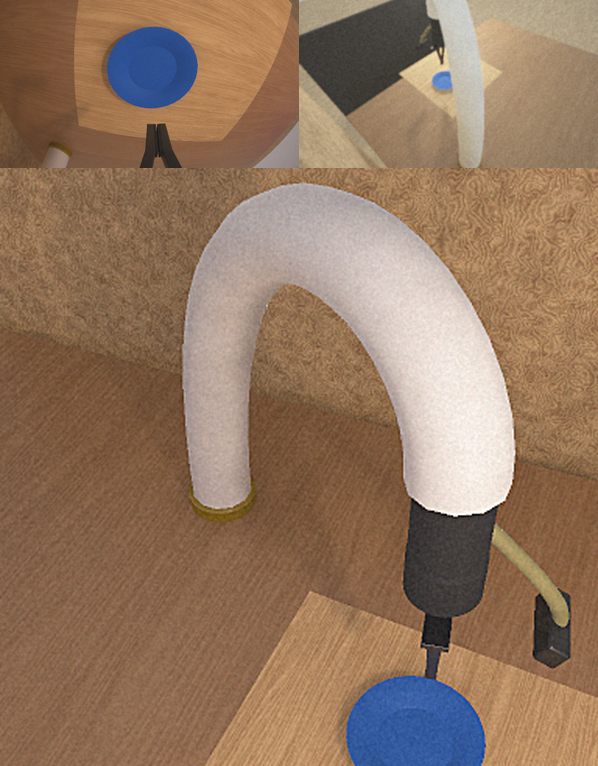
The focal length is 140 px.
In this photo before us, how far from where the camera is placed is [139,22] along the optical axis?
180 mm

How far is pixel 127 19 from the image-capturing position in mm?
177

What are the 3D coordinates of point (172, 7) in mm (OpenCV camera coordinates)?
(33, -108, 170)

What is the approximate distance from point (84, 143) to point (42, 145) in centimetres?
23.0

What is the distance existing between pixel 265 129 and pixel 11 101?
0.88 metres

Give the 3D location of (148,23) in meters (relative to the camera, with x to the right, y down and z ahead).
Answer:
(0.000, -0.086, 0.182)

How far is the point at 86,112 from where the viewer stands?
0.879ft

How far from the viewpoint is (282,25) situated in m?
0.18

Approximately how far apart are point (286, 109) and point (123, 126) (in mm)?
596

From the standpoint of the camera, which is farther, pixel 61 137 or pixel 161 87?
pixel 61 137

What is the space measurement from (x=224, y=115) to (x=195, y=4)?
263 millimetres

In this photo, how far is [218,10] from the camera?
17.1 cm

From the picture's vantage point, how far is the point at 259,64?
0.23m

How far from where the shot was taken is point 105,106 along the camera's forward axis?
25.9cm

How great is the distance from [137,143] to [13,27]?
1.296 feet

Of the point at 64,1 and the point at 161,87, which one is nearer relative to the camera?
the point at 64,1

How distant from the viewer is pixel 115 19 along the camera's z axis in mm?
175

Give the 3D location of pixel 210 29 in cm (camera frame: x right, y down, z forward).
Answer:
(9.7, -8.5, 18.8)

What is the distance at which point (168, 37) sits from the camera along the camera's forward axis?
0.18m

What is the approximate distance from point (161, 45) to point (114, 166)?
0.44m

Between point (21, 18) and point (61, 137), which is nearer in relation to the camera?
point (21, 18)
